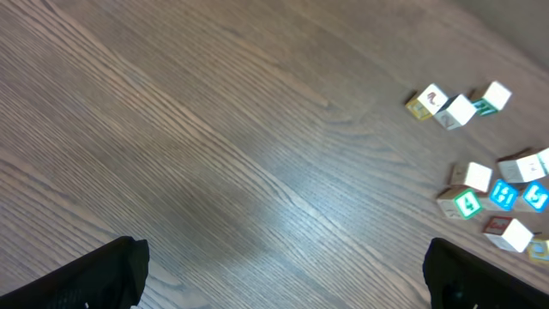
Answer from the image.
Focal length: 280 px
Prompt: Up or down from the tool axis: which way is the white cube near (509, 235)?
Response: down

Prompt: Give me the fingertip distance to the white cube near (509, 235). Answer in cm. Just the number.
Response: 38.2

